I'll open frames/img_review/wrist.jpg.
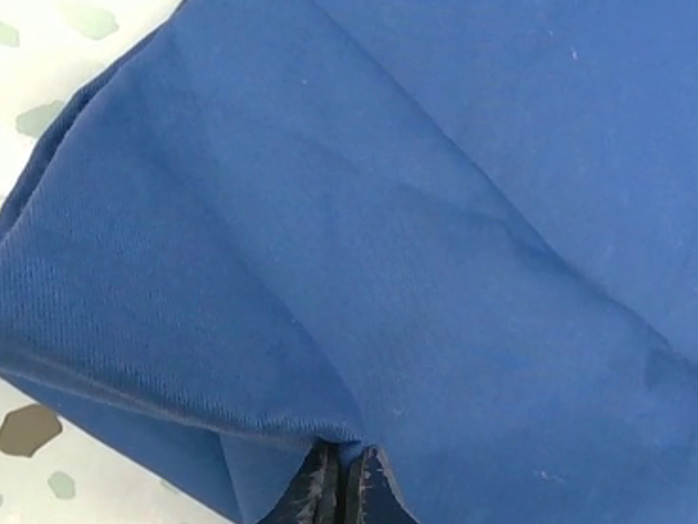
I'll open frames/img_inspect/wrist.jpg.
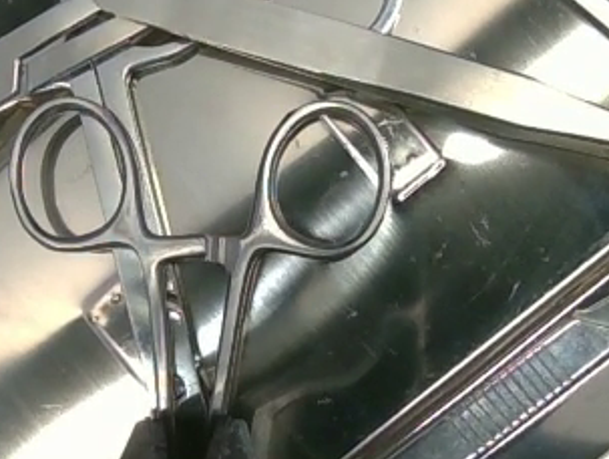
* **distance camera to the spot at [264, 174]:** 14 centimetres
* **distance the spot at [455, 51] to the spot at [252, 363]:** 7 centimetres
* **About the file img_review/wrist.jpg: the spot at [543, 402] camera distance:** 22 centimetres
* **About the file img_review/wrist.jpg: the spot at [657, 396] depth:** 23 centimetres
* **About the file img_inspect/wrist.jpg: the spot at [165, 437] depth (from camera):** 13 centimetres
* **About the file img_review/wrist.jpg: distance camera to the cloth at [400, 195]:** 22 centimetres
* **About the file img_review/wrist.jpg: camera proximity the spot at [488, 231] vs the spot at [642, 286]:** the spot at [488, 231]
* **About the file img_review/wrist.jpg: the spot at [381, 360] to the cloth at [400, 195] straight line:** 5 centimetres
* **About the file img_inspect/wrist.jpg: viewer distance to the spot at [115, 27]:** 14 centimetres
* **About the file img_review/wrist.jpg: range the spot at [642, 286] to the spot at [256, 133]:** 16 centimetres
